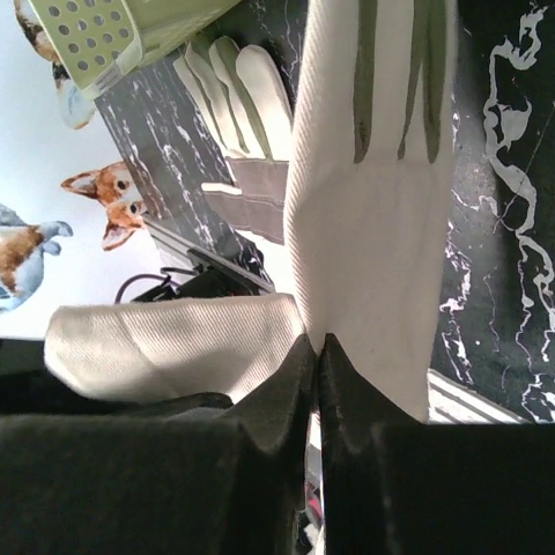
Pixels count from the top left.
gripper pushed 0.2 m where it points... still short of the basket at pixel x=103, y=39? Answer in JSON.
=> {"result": true}
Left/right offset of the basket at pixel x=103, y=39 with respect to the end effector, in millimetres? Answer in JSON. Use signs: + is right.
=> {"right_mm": -203}
